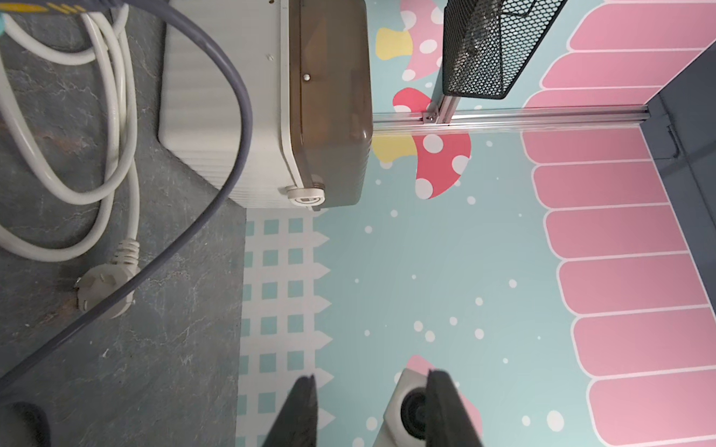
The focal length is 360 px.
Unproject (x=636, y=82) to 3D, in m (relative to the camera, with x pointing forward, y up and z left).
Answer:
(0.755, 0.290, -0.611)

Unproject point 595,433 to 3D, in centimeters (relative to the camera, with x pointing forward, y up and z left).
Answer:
(64.9, -34.1, -41.7)

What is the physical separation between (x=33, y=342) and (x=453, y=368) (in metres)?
0.61

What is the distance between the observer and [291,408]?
76mm

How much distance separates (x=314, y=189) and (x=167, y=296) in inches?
8.06

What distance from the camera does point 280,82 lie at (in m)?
0.35

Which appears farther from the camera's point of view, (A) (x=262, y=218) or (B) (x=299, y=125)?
(A) (x=262, y=218)

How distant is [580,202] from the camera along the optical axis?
0.78 m

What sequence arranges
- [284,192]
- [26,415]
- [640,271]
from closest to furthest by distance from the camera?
[26,415]
[284,192]
[640,271]

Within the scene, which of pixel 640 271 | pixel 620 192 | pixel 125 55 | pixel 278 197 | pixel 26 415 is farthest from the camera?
pixel 620 192

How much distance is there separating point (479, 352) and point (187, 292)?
1.693 feet

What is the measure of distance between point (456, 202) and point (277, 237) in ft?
1.25

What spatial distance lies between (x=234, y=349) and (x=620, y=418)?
0.68m

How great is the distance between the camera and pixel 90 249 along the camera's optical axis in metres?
0.26

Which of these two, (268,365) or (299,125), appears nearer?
(299,125)

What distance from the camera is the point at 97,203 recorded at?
269 millimetres

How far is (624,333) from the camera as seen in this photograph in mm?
699

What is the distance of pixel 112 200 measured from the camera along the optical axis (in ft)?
0.91

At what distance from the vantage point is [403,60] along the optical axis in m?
0.65

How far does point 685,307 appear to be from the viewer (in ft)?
2.35

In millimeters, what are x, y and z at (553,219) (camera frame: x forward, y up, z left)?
(764, 11, -419)

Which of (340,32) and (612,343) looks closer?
(340,32)

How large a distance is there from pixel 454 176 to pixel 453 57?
1.281ft
